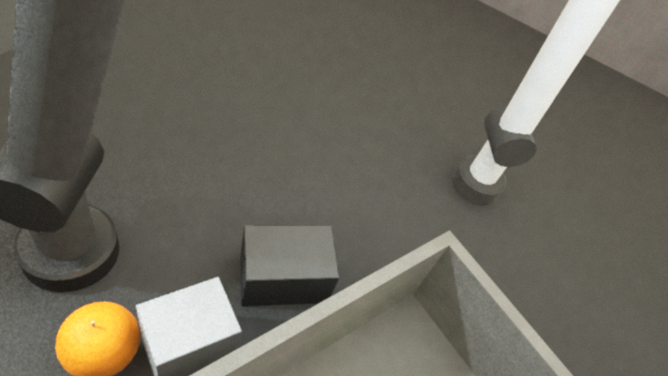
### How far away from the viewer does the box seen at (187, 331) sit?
Around 46.0 centimeters.

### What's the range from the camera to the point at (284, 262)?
It's about 54.8 centimeters away.

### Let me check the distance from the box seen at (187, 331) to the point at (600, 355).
I get 50.5 centimeters.

